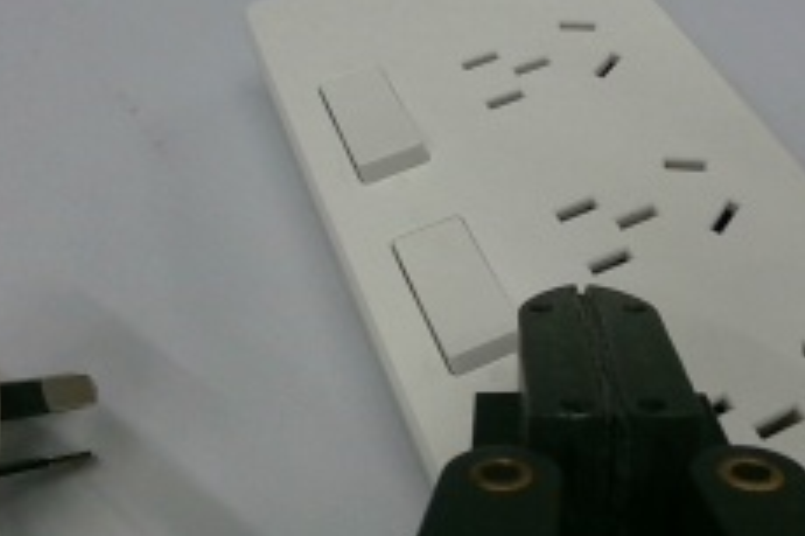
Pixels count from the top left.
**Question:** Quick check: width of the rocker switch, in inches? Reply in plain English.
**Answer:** That'd be about 0.5 inches.

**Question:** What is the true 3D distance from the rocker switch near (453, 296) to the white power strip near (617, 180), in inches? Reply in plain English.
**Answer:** I'd say 1.5 inches.

